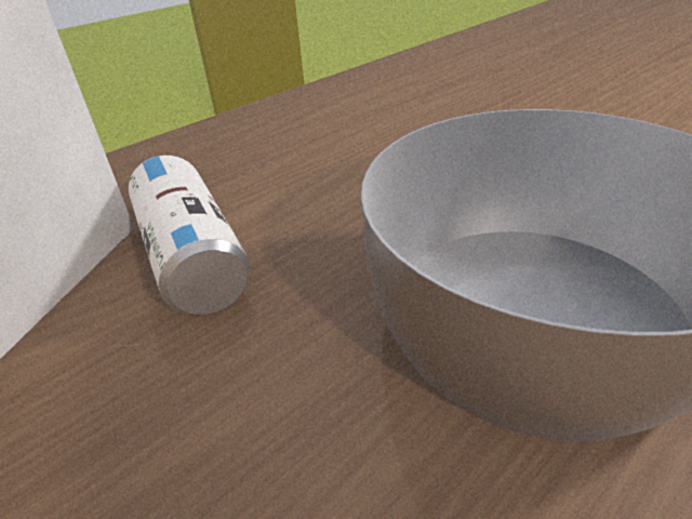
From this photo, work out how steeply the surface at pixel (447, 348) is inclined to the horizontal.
85°
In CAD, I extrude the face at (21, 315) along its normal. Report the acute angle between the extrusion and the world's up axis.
90°
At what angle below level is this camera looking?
38°
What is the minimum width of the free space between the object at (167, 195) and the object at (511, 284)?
7.5 cm
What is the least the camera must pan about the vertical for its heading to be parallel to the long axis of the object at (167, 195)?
24°
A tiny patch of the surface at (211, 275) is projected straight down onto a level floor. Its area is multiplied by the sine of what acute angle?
0°
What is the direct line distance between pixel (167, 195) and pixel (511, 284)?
22.3 cm
